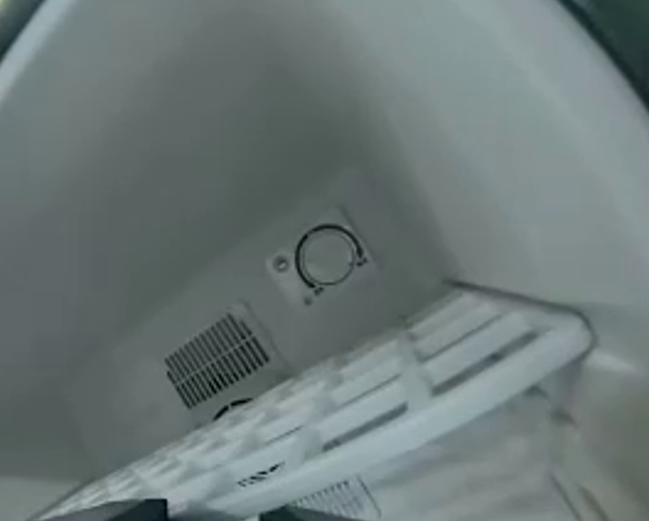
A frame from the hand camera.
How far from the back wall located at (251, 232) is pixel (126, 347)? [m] 0.151
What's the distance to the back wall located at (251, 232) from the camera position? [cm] 25.5
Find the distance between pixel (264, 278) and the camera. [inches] 10.2
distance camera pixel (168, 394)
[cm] 27.3
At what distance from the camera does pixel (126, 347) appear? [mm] 276
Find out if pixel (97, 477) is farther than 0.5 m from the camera no
